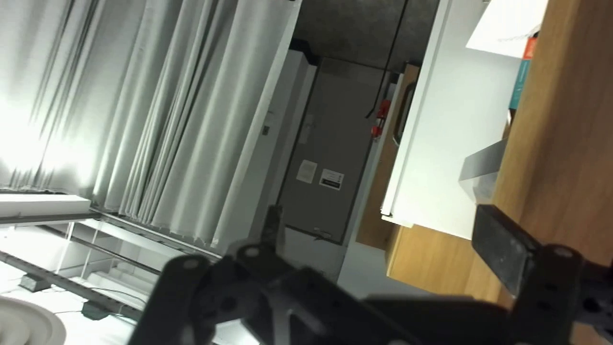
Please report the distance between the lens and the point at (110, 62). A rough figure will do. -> about 334 centimetres
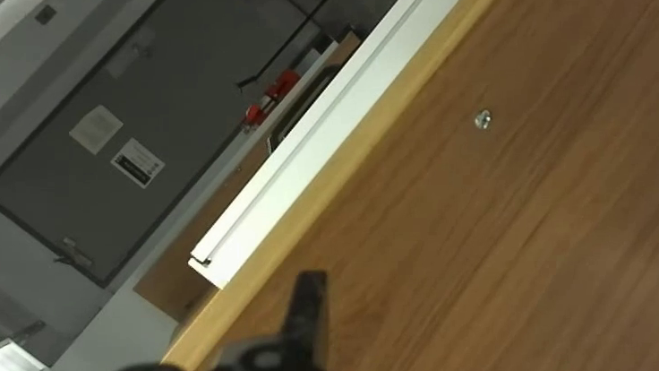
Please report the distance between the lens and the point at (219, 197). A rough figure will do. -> about 433 centimetres
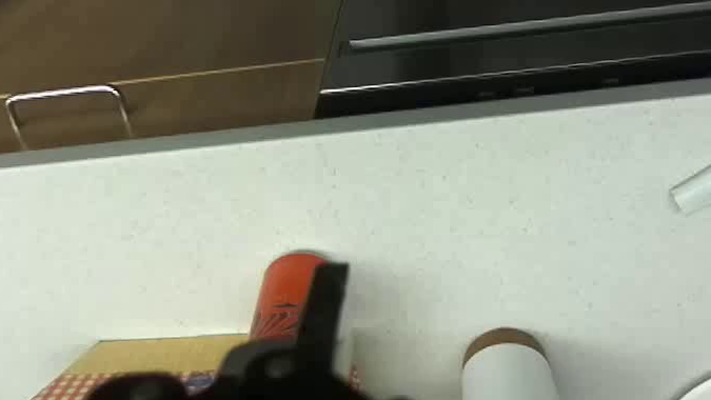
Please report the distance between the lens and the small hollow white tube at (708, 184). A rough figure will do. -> about 57 centimetres
